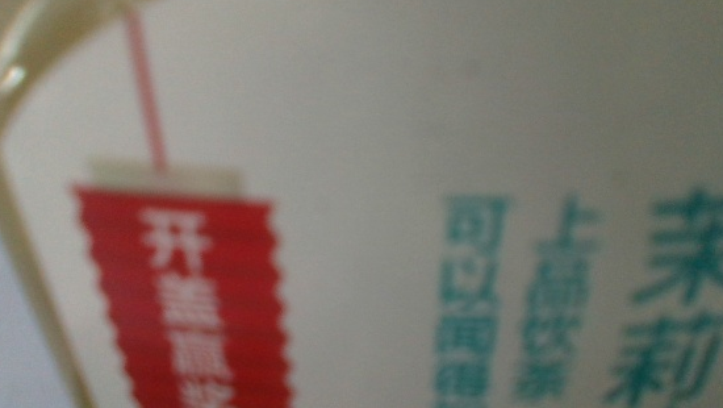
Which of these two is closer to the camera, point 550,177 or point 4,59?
point 550,177

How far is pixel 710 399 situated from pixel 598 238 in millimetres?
36

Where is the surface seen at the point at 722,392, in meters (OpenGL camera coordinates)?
(0.064, -0.033, -0.103)

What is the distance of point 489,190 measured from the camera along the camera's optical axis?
94 millimetres

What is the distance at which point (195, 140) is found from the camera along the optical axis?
99 mm

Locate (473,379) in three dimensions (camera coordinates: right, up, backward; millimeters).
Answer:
(18, -28, -95)

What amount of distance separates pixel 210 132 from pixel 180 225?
0.053ft

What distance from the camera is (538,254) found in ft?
0.309

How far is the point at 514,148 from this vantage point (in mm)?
95

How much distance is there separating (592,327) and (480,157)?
0.034 metres

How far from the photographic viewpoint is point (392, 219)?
0.095 metres

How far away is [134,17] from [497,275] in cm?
7.5

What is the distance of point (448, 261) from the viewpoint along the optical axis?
0.307 feet

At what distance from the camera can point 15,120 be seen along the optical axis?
0.109 m

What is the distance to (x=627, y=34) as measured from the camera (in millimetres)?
100

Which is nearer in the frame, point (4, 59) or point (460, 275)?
point (460, 275)

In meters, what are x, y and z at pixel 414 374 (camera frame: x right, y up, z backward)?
(0.009, -0.027, -0.095)

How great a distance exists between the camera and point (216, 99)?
3.91 inches

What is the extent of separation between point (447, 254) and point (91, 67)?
6.8 cm

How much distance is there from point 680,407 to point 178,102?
0.287ft
